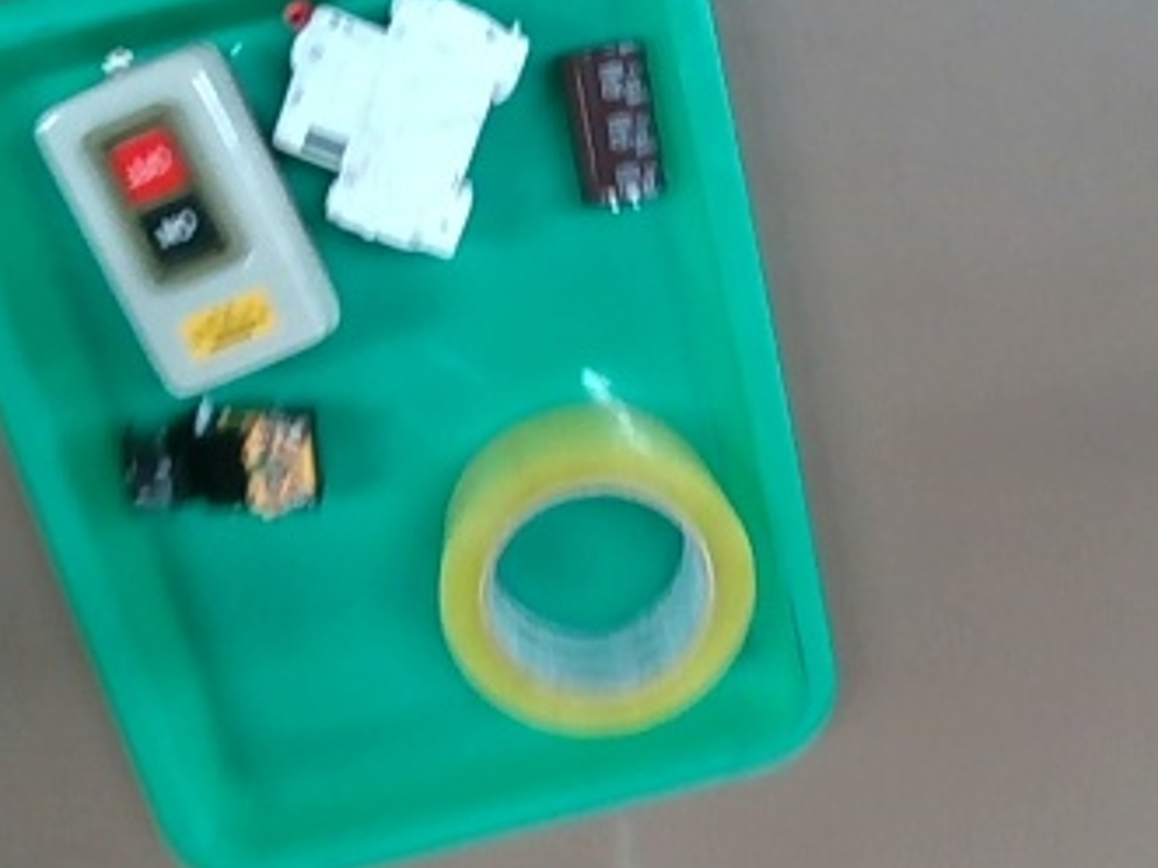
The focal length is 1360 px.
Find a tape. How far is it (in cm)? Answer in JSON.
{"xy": [627, 677], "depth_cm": 50.0}
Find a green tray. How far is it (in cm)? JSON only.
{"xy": [299, 719], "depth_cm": 53.6}
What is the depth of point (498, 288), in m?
0.482
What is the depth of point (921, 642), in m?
0.544
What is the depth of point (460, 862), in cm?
56.5
